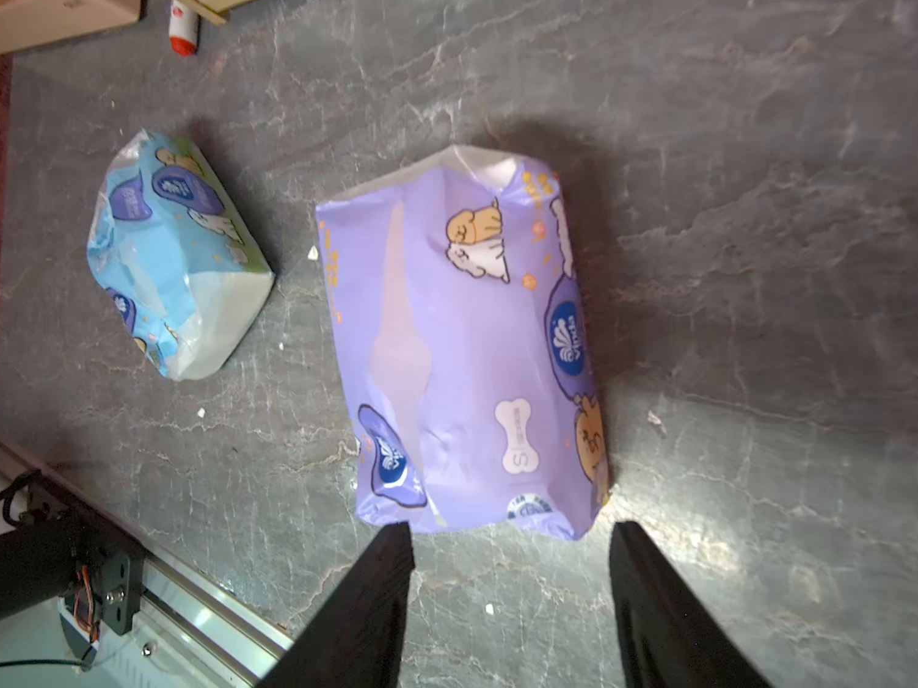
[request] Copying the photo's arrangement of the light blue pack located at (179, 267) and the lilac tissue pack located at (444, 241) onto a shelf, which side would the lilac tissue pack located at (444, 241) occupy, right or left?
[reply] Right
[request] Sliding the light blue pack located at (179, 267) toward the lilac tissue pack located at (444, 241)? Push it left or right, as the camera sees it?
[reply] Right
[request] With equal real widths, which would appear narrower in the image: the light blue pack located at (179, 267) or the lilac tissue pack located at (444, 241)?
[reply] The light blue pack
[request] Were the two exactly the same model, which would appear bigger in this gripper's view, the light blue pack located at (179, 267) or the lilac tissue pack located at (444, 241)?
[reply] The lilac tissue pack
